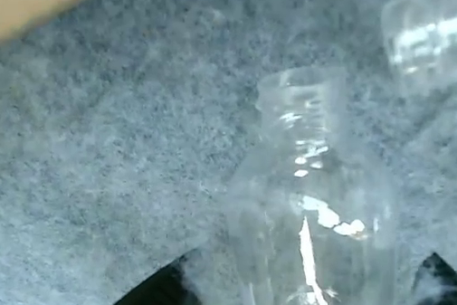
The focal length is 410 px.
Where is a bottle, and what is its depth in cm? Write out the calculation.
Pixel: (311, 214)
Edges: (230, 240), (395, 240)
Size in the image = 395 - 230 = 165 px
Real size ≈ 5.2 cm
Depth = focal length * real size / size in the image = 410 * 5.2 / 165 = 12.9 cm
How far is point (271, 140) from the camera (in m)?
0.115
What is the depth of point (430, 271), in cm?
11.1
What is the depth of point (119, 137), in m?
0.125
